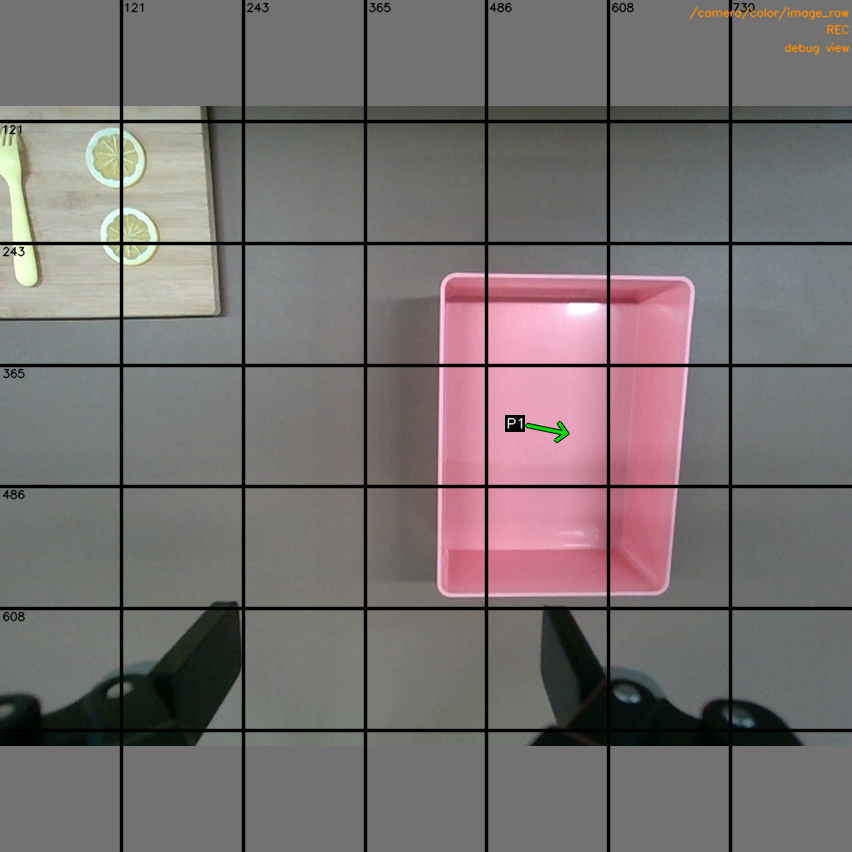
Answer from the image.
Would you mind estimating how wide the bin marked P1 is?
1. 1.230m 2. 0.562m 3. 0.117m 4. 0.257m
4.
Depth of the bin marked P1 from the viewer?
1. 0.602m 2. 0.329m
1.
